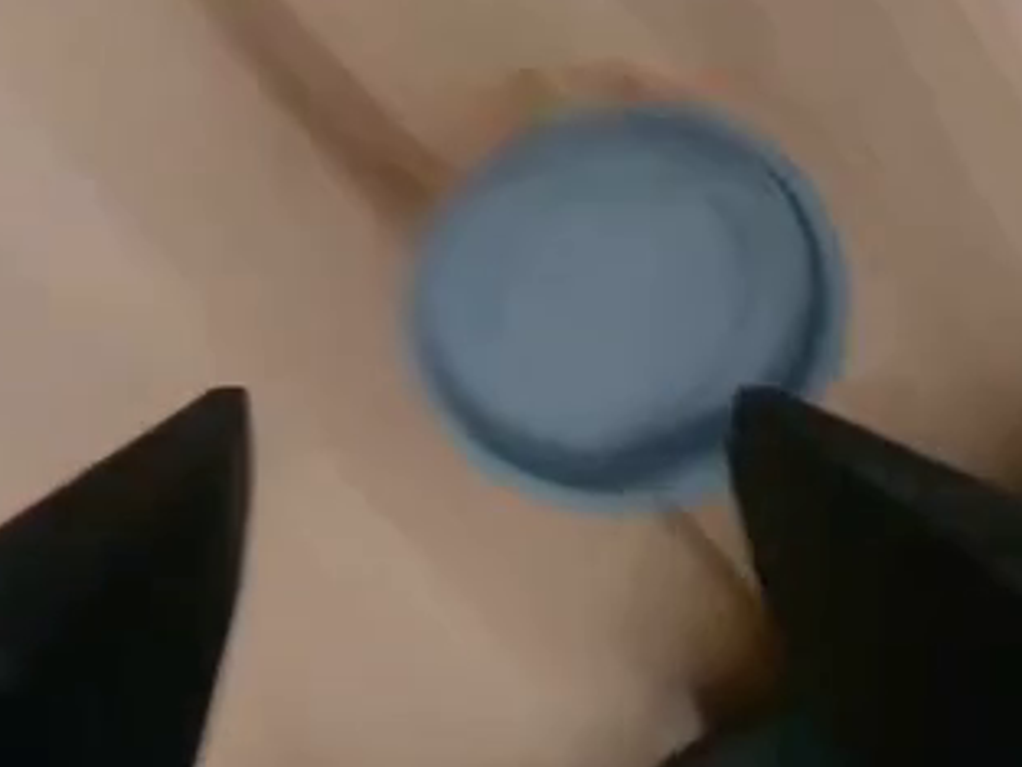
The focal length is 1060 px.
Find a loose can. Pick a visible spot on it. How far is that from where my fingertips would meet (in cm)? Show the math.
Where the fingertips would meet: at (508, 425), depth ≈ 10.9 cm
Loose can: at (628, 305), depth ≈ 16.2 cm
Ahead = object depth - fingertip depth = 16.2 - 10.9 = 5.3 cm
Right of the fingertips ≈ 2.3 cm
Down from the fingertips ≈ -0.9 cm
Distance = √(ahead² + right² + down²) = √(5.3² + 2.3² + (-0.9)²) = 5.8 cm
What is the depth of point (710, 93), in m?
0.182
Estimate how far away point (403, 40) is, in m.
0.181
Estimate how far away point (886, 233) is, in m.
0.189
